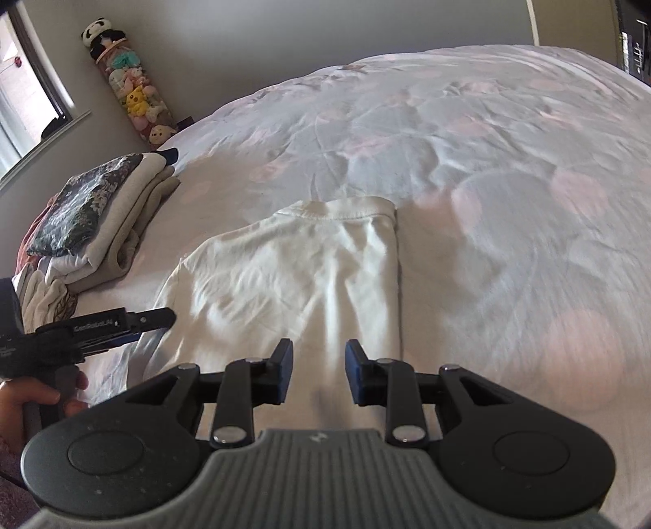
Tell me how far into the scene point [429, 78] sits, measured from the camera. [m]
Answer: 0.530 m
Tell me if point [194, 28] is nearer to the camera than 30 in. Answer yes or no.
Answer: no
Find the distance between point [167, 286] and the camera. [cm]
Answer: 31.9 cm
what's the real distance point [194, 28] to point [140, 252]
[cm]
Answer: 176.2 cm
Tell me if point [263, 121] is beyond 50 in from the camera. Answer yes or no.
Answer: no
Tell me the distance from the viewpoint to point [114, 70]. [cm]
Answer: 129.6 cm
